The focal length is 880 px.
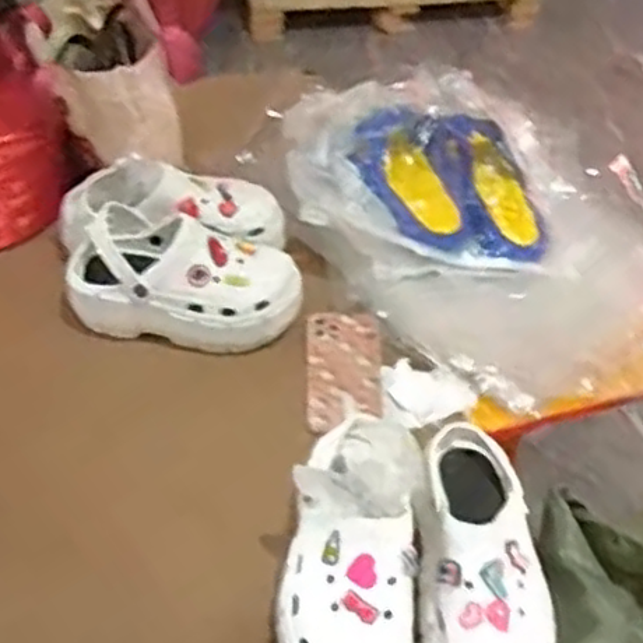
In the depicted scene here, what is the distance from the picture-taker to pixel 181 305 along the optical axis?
913 mm

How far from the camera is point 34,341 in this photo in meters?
0.99

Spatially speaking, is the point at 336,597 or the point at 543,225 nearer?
the point at 336,597

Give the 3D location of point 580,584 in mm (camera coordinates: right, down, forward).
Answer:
(274, 279, 923)

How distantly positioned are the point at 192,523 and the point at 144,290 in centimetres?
28.9

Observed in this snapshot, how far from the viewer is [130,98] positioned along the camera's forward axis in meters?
0.96

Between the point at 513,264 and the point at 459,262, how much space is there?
2.47 inches

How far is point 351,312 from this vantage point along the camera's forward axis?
3.245 feet

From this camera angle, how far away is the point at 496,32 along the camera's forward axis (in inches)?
98.34

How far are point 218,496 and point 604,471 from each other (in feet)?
2.89

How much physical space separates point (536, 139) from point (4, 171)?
667 millimetres

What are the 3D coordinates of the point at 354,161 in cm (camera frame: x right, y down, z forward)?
(3.8, -18.0, 100.9)

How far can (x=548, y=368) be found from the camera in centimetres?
101.5

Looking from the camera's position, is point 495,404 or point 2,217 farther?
point 2,217

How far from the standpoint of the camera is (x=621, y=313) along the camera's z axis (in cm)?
100.8

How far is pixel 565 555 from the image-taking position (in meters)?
0.97

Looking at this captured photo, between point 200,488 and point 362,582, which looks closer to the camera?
point 362,582

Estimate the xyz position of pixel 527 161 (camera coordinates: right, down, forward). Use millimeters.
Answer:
(258, -199, 1113)

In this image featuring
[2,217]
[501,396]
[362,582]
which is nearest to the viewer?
[362,582]

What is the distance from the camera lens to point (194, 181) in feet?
3.23

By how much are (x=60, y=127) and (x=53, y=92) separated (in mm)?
40

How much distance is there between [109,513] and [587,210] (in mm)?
695

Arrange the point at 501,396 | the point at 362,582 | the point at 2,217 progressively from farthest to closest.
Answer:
the point at 2,217 → the point at 501,396 → the point at 362,582
